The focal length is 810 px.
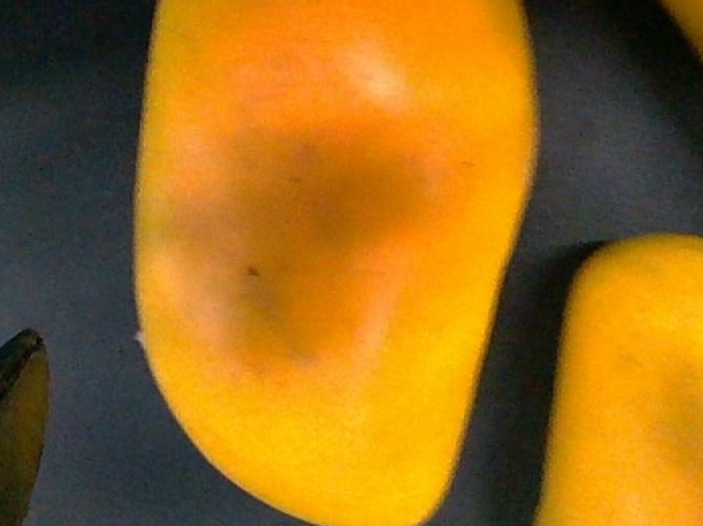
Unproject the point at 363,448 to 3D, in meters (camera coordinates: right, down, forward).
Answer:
(0.002, 0.026, 0.117)

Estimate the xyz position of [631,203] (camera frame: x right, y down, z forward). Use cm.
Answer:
(5.1, -1.1, 14.9)

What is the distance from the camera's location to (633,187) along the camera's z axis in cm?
14.8

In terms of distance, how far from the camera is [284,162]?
106 millimetres

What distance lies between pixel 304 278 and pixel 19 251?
0.293ft

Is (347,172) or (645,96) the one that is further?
(645,96)

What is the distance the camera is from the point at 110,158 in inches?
6.44

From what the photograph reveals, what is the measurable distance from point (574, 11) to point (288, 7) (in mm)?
65

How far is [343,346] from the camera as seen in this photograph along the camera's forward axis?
11.0cm

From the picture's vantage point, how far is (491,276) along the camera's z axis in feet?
0.390

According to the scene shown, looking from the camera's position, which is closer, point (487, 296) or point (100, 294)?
point (487, 296)

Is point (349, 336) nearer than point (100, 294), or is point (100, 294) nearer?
point (349, 336)

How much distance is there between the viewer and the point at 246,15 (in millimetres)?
105

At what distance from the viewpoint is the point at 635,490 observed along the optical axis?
0.402 ft

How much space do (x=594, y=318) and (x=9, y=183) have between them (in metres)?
0.120

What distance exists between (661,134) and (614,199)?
0.014 m

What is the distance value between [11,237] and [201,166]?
8.0 cm

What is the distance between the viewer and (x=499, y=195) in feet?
0.370

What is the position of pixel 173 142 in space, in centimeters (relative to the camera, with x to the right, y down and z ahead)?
(-2.5, -1.7, 11.2)

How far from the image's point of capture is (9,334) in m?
0.174

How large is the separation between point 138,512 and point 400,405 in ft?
0.283
